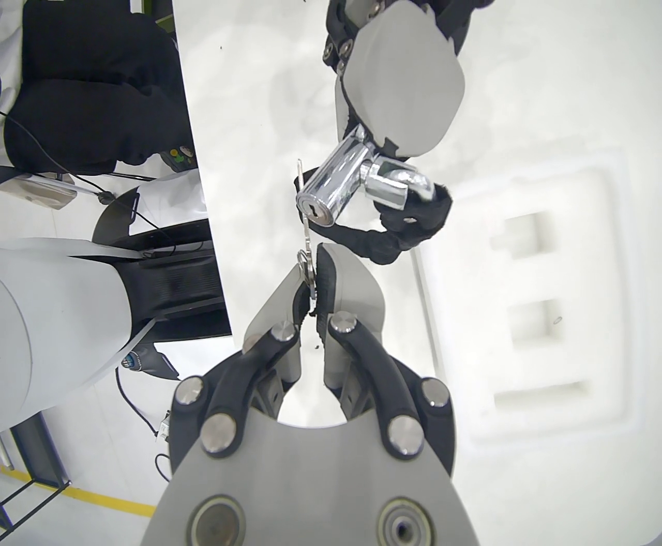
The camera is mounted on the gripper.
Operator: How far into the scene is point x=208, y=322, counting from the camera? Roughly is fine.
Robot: 71 centimetres.
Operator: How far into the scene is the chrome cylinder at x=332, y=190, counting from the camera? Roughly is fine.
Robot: 10 centimetres.
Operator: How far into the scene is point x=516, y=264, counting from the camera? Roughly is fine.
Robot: 24 centimetres.
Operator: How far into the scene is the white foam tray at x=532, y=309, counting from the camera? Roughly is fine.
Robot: 24 centimetres.
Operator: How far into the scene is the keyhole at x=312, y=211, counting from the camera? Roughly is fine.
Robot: 10 centimetres.
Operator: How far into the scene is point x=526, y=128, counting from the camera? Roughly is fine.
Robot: 25 centimetres.
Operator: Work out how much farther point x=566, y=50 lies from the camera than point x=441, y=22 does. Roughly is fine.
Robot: 14 centimetres.
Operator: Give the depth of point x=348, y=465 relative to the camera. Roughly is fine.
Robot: 5 centimetres.
